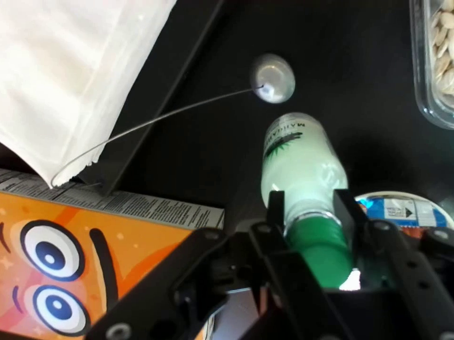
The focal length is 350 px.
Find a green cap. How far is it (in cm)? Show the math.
Location: (314, 235)
Endpoints: (301, 219), (347, 277)
Size in pixels = sqrt((347 - 301)^2 + (277 - 219)^2) = 74 px
Actual size: about 2.8 cm
Distance from the camera = focal length * actual size / size in pixels = 350 * 2.8 / 74 = 13.2 cm
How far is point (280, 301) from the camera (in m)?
0.085
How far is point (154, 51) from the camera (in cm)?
26.7
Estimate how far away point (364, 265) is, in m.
0.134
